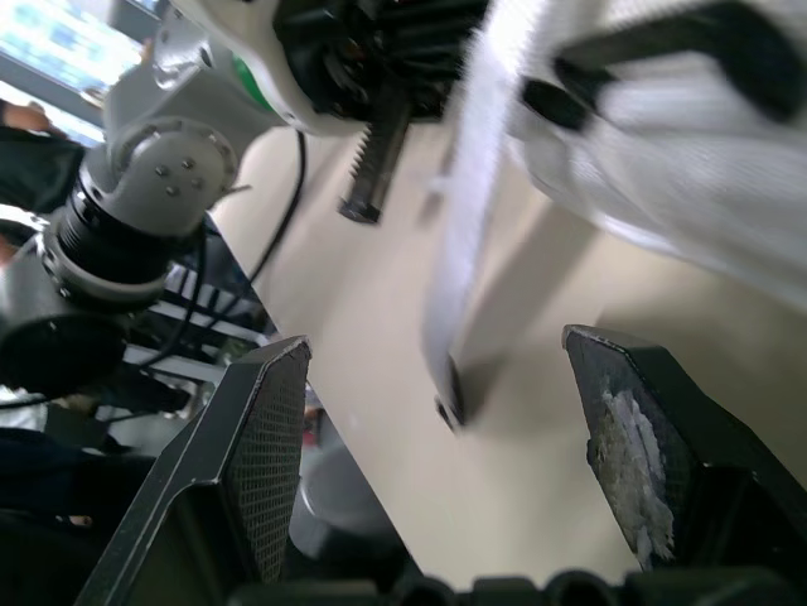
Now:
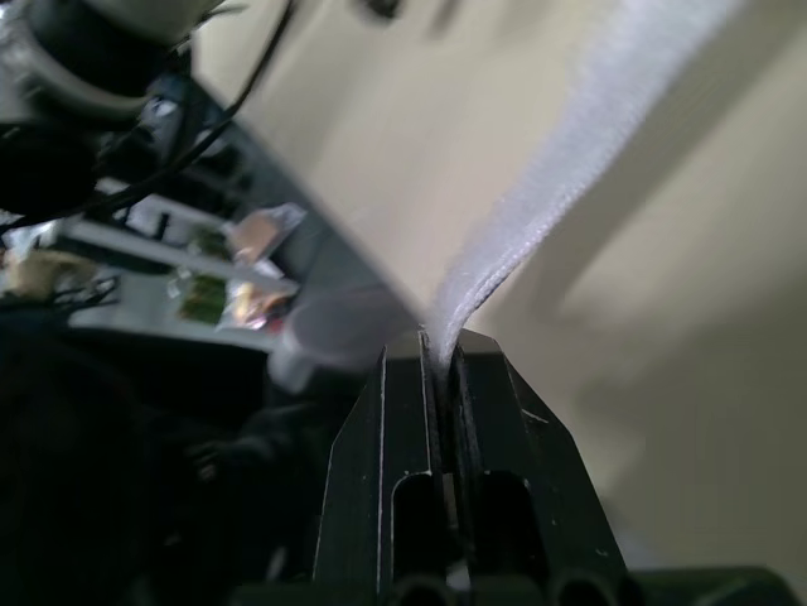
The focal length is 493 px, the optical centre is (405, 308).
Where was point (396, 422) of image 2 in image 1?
on the gripper
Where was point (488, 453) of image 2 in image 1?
on the gripper
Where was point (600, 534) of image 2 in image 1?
on the gripper
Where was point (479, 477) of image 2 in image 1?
on the gripper
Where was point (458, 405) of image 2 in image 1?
on the gripper
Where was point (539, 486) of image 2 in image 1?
on the gripper
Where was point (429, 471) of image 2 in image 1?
on the gripper
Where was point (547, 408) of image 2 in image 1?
on the gripper
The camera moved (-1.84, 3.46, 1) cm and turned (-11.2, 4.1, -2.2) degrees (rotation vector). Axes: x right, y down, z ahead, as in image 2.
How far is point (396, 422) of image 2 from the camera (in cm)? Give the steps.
Match in image 1: it moves with the camera, so can't triangulate
Depth ≈ 6.8 cm
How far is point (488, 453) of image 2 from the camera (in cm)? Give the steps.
Match in image 1: it moves with the camera, so can't triangulate
Depth ≈ 6.4 cm
